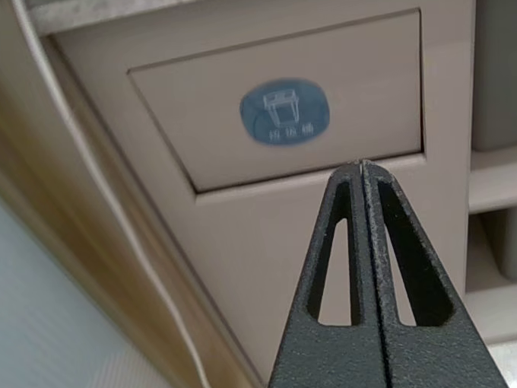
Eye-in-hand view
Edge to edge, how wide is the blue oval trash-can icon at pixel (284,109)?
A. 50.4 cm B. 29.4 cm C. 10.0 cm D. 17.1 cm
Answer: C
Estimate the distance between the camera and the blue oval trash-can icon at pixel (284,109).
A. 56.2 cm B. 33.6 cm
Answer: A
